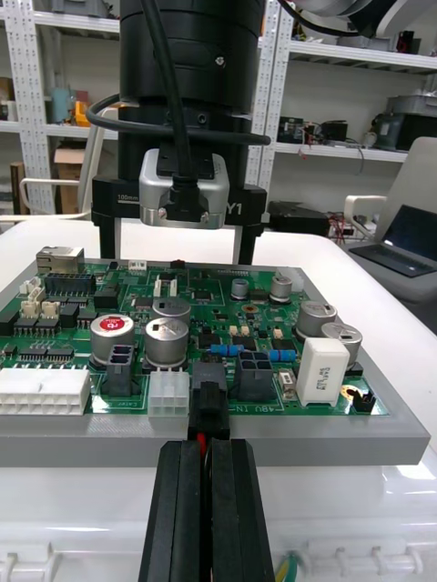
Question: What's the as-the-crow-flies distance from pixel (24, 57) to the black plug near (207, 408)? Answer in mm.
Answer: 2635 millimetres

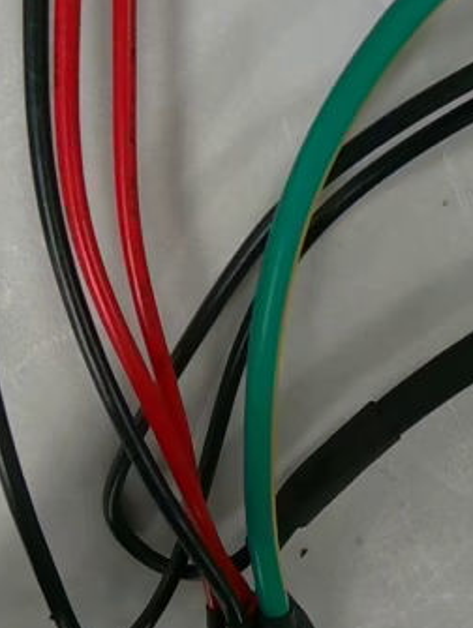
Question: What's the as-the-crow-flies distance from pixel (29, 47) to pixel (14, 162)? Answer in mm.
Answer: 11 millimetres

